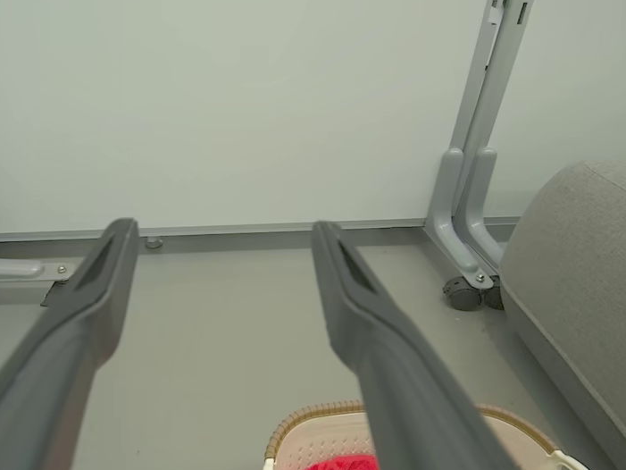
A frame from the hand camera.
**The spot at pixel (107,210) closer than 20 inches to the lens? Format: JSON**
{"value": false}

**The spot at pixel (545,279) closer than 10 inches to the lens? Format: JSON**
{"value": false}

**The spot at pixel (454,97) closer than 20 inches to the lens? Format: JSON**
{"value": false}

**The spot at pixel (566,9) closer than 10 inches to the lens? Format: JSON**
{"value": false}

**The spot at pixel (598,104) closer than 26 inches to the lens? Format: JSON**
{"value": false}

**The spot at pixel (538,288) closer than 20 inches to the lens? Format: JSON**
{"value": false}

